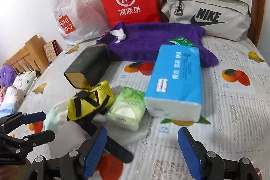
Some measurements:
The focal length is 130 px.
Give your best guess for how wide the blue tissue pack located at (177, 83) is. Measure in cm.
Around 8.7 centimetres across.
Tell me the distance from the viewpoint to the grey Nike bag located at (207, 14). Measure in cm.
Somewhere near 33.1 centimetres.
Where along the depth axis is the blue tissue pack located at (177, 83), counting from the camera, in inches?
That's 7.4 inches.
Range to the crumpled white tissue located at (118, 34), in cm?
Maybe 45.1 centimetres.
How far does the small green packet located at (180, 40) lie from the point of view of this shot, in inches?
Its depth is about 13.7 inches.
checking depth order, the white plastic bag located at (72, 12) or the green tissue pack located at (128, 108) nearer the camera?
The green tissue pack, it seems.
